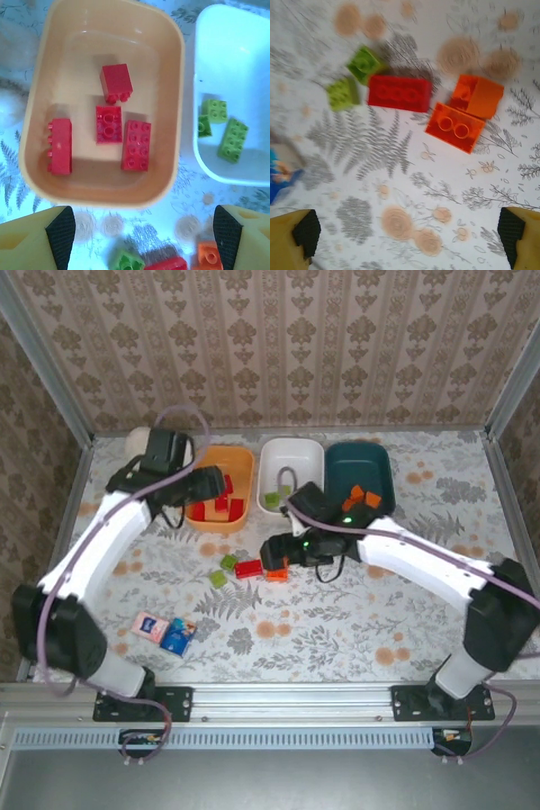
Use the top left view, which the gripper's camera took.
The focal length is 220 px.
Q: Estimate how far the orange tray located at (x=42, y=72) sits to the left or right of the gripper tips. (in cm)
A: left: 10.8
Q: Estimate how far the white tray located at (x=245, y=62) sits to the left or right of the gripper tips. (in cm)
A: right: 17.7
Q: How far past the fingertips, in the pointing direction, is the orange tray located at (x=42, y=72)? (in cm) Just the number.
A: 17.3
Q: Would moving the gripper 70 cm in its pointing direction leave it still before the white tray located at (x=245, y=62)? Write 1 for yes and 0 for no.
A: 0
